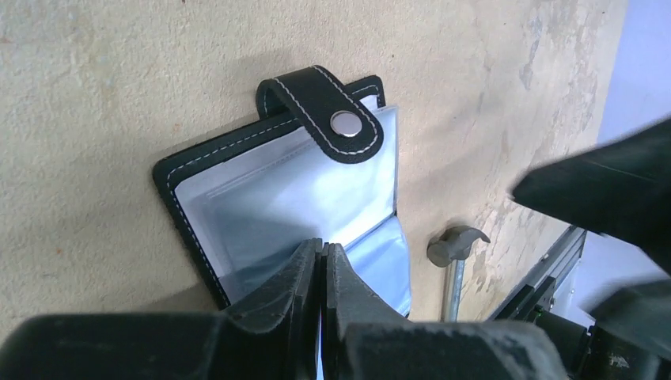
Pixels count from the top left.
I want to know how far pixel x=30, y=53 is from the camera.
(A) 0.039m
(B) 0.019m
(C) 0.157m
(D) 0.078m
(D) 0.078m
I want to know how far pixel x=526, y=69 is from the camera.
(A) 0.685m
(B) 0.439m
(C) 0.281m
(C) 0.281m
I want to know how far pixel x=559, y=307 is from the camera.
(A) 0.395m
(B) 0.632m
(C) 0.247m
(B) 0.632m
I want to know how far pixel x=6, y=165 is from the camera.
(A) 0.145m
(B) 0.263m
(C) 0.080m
(C) 0.080m
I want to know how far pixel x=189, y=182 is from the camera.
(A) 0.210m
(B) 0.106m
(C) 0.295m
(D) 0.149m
(B) 0.106m
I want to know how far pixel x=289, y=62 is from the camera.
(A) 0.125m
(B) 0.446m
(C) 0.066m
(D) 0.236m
(A) 0.125m
